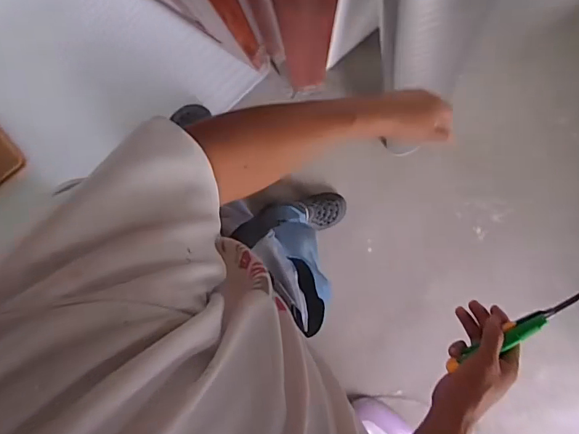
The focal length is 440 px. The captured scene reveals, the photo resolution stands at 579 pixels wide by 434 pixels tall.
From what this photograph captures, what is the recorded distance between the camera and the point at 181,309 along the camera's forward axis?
0.188 meters

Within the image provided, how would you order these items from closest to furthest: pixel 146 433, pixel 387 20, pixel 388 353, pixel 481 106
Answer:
pixel 146 433 → pixel 387 20 → pixel 481 106 → pixel 388 353

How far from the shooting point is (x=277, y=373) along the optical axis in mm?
219

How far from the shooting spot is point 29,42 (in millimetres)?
1515

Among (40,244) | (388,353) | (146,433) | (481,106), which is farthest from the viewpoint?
(388,353)

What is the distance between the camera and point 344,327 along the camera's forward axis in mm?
1686

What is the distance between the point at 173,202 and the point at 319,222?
1.222 m

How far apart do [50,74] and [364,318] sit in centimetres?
142.4

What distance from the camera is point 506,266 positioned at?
4.874 feet

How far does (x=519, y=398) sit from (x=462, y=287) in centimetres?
47.9

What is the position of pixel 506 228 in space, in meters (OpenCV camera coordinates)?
(0.760, 0.041, 1.465)

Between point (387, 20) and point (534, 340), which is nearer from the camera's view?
point (387, 20)

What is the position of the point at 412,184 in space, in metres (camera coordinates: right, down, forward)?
(0.470, -0.124, 1.616)

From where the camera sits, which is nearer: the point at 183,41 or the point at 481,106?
the point at 481,106

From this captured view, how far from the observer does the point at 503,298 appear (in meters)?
1.501

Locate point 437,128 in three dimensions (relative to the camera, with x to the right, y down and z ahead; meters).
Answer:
(0.193, -0.114, 0.544)

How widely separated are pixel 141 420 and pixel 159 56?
171.0cm

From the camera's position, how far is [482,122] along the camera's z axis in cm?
148.6

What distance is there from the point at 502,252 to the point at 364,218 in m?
0.515

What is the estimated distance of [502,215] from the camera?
1.453 metres

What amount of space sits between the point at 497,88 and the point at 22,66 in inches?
64.27

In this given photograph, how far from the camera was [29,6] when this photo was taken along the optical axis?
58.65 inches

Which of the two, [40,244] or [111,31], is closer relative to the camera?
[40,244]
